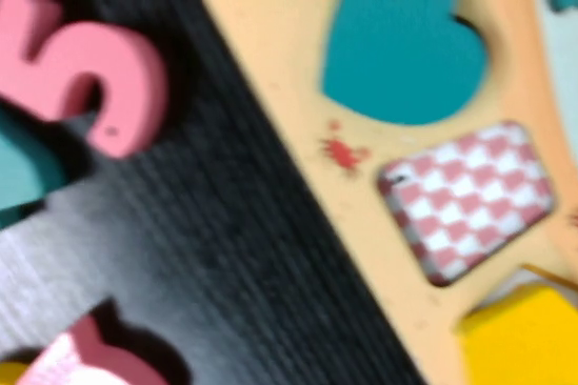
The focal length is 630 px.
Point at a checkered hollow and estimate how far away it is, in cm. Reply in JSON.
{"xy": [469, 201], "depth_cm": 14.9}
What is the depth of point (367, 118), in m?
0.142
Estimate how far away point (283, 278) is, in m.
0.161
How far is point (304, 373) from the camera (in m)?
0.169
